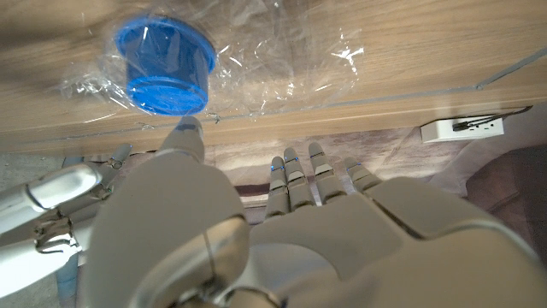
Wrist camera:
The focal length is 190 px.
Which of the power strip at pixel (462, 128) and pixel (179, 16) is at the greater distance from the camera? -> The farther one is the power strip at pixel (462, 128).
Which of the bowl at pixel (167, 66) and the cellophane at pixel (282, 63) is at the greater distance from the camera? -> The farther one is the cellophane.
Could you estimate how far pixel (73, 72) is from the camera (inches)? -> Somewhere near 8.3 inches.
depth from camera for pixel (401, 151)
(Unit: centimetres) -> I'd estimate 55.5 centimetres.
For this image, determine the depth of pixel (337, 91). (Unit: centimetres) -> The camera is 29.2 centimetres from pixel (337, 91).
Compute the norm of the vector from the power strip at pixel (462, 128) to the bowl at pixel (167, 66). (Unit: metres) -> Looks like 0.633 metres.
